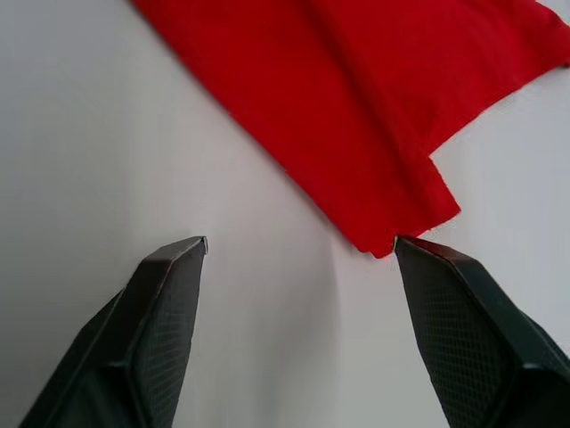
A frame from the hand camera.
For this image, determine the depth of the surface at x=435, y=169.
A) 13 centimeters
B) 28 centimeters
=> A
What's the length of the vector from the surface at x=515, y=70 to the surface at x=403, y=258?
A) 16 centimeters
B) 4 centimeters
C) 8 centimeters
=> A
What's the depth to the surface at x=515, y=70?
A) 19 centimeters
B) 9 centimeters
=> A
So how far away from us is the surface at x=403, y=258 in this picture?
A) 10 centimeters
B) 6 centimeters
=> A
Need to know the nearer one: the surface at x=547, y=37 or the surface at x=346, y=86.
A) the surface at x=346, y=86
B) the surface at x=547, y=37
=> A
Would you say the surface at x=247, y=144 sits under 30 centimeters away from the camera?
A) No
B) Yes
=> B
